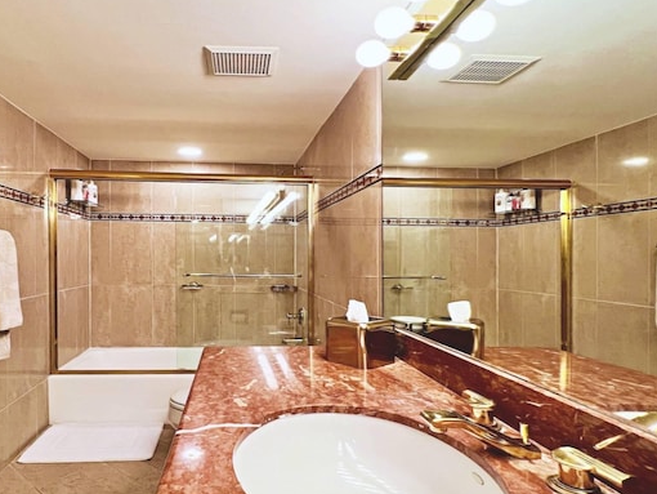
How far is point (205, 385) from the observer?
1.28 m

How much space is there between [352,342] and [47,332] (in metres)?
2.42

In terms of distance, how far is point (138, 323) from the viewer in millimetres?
3984

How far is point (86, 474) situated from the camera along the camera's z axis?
2.47 metres

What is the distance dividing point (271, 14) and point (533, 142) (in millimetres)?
1074

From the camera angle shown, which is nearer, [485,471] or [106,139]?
[485,471]

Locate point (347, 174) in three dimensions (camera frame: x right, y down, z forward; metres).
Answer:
(0.10, -0.37, 2.36)

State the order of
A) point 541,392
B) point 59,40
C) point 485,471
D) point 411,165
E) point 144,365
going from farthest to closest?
point 144,365, point 59,40, point 411,165, point 541,392, point 485,471

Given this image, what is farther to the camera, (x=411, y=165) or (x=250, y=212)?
(x=250, y=212)

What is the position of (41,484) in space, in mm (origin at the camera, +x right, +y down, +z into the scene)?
(-1465, 1213, 2370)

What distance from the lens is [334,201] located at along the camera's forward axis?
267 cm

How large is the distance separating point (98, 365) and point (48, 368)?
52cm

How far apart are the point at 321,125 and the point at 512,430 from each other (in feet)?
7.77

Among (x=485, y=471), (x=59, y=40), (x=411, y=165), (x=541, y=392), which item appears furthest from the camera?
(x=59, y=40)

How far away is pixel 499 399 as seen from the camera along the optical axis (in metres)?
1.04

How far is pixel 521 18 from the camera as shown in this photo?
3.53 feet

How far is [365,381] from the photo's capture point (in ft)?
4.46

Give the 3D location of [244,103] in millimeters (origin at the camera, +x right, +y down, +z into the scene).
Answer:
(-466, -791, 2564)

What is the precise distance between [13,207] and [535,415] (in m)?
2.81

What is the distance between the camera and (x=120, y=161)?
13.4 feet

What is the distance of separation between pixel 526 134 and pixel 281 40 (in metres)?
1.14

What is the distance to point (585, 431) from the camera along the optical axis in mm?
782

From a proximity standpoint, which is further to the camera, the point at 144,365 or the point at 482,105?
the point at 144,365
